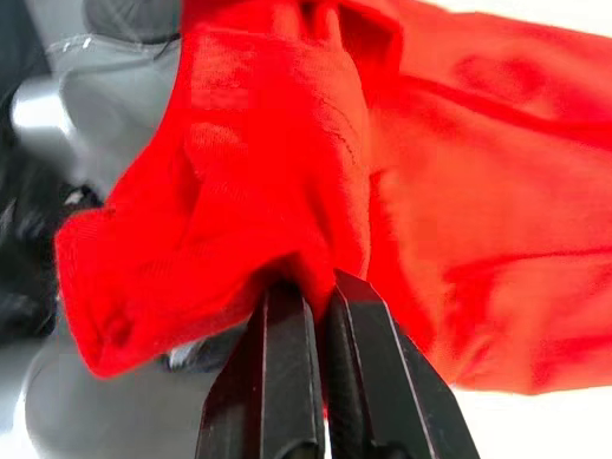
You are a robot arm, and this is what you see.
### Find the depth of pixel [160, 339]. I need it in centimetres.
about 8.8 cm

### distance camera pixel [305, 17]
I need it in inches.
about 6.4 in

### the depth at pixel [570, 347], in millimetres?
about 159 mm

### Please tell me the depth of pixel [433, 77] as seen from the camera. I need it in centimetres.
about 22.9 cm

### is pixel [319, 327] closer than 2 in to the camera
no

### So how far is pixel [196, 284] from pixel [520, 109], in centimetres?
about 19.7 cm

